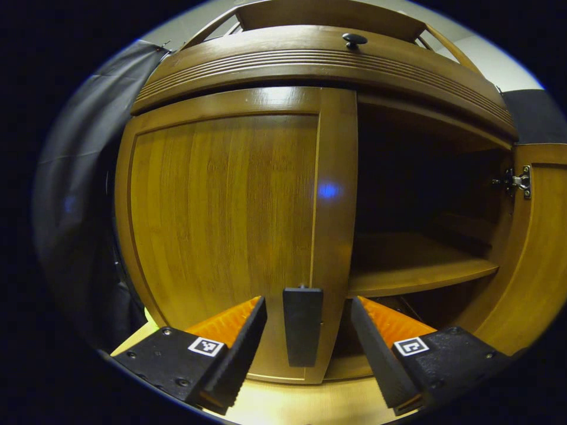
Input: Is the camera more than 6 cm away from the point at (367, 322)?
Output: Yes.
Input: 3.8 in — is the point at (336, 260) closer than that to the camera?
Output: No.
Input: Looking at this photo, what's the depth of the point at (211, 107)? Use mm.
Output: About 142 mm.
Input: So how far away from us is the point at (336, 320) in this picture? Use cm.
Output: About 16.6 cm.
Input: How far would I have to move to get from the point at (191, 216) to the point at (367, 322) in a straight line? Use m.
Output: About 0.178 m.
